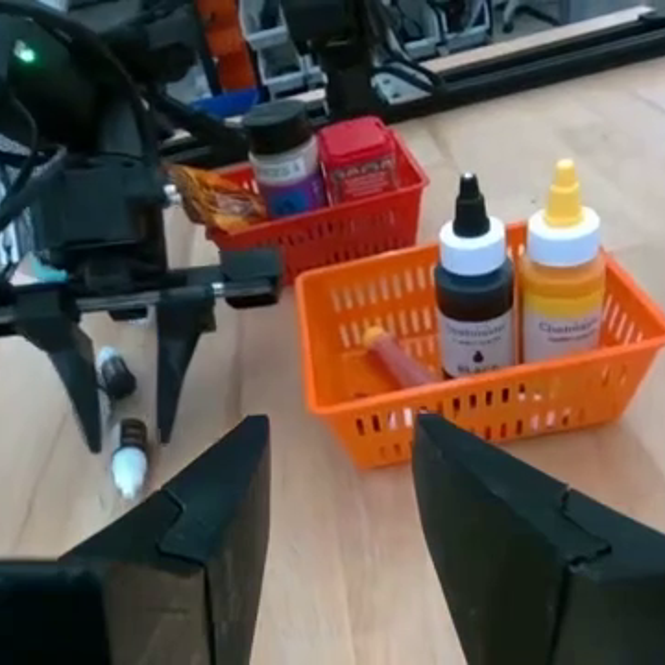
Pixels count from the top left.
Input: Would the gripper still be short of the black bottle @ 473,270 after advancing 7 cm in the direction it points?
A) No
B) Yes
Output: B) Yes
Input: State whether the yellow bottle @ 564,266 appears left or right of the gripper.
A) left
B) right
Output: B) right
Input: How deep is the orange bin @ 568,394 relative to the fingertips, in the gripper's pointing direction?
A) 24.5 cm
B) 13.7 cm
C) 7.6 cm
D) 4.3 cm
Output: B) 13.7 cm
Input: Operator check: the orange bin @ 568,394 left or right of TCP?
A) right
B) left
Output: A) right
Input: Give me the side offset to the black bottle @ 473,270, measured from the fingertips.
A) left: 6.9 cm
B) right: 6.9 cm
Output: B) right: 6.9 cm
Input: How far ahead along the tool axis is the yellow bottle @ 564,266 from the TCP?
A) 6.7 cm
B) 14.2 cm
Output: B) 14.2 cm
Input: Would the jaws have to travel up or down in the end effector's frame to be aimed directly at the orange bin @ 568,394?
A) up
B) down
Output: B) down
